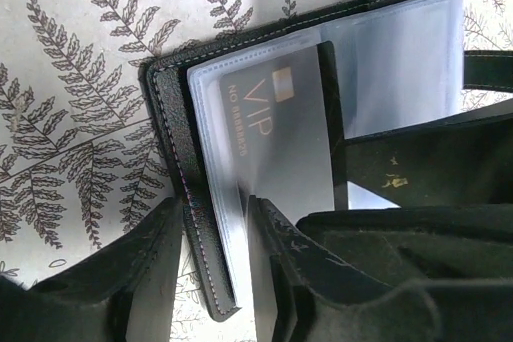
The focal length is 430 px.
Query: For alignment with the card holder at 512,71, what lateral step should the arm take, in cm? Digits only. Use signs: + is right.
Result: 14.2
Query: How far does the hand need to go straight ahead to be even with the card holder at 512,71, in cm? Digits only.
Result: 8.1
